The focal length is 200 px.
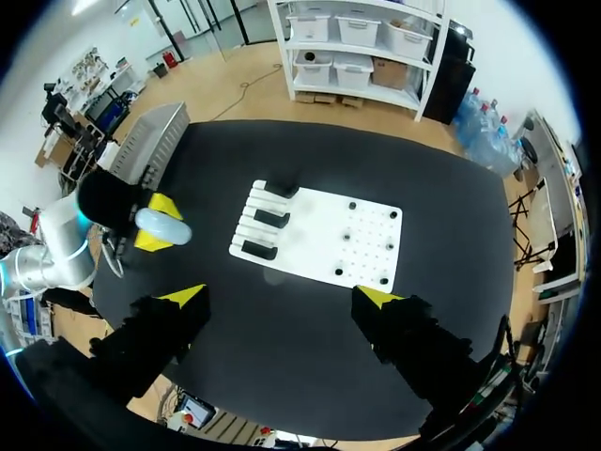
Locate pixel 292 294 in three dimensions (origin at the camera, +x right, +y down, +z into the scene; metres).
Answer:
(0.007, 0.126, 0.317)

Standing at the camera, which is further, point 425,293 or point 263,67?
point 263,67

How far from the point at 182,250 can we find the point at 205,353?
0.22 m

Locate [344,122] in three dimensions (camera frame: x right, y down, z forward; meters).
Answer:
(0.442, -0.765, 1.399)

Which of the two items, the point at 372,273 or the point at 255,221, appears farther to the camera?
the point at 255,221

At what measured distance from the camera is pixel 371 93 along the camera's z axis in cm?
127.1

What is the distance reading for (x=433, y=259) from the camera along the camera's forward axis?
11.56 inches

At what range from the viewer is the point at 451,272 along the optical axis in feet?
0.91

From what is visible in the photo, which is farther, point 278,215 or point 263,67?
point 263,67

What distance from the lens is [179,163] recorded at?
47.0 cm

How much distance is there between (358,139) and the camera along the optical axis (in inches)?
16.05

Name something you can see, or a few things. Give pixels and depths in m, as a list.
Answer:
- board (318,240): 0.337 m

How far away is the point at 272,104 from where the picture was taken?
1599 mm

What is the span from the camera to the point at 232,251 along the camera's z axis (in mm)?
353

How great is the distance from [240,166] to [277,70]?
7.021ft

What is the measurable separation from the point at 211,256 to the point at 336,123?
143.2 cm

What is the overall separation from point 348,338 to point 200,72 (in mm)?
3431

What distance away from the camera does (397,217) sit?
1.073ft
